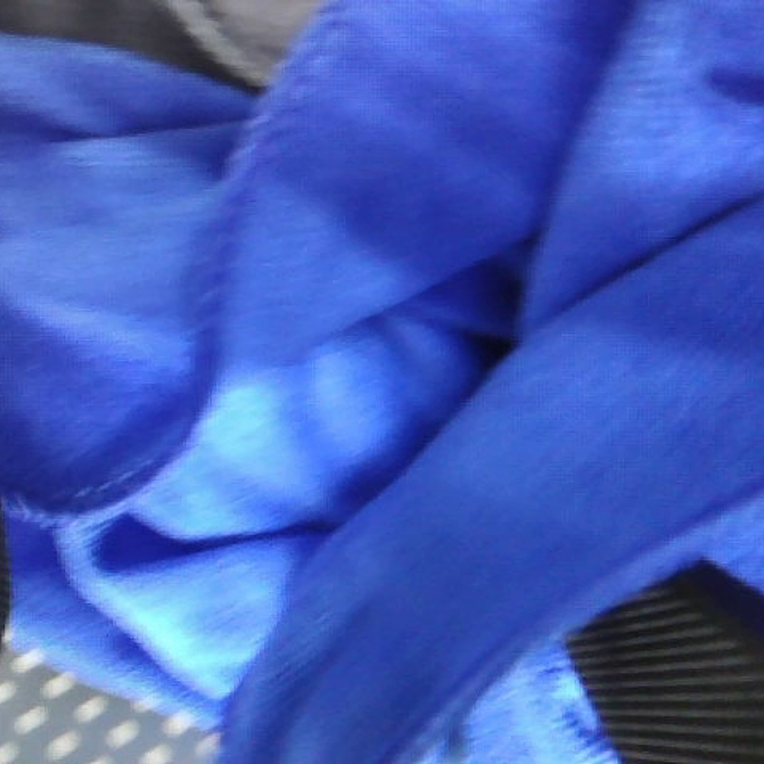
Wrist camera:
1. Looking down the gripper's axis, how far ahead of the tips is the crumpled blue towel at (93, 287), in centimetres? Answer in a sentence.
Along the gripper's pointing direction, the crumpled blue towel at (93, 287) lies ahead of the fingertips by 3.0 cm.
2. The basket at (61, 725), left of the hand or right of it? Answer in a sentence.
To grasp the basket at (61, 725), the jaws have to slide left.
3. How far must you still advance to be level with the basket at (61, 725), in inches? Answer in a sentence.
The forward distance from the fingertips along the approach axis to the basket at (61, 725) is 2.0 in.
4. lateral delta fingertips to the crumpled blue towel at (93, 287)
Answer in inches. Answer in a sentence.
The side-to-side move that centers the gripper on the crumpled blue towel at (93, 287) is 1.3 in left.
